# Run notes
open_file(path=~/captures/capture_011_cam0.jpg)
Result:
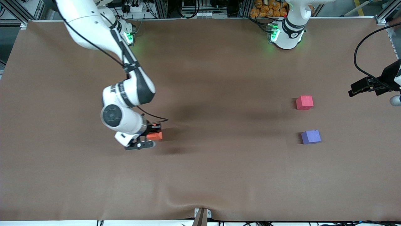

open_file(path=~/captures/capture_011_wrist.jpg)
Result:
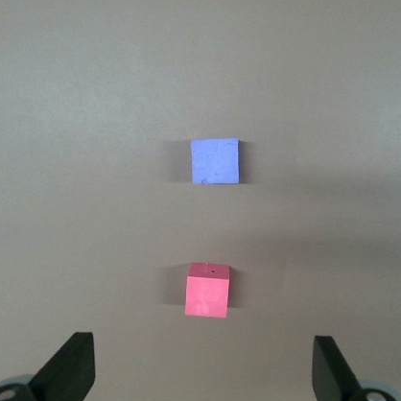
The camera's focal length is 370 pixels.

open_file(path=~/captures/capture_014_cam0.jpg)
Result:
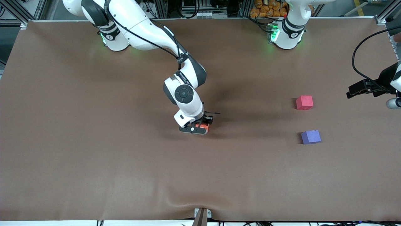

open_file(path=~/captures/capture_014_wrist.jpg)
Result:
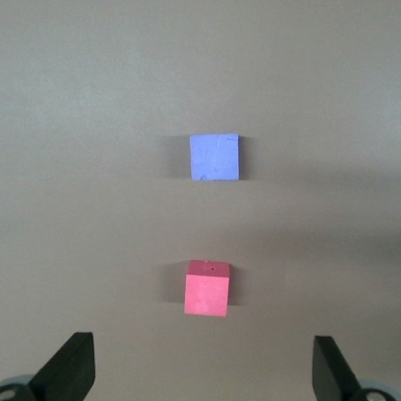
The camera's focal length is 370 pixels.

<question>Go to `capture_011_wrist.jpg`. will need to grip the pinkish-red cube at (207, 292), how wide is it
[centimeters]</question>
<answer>6.1 cm</answer>
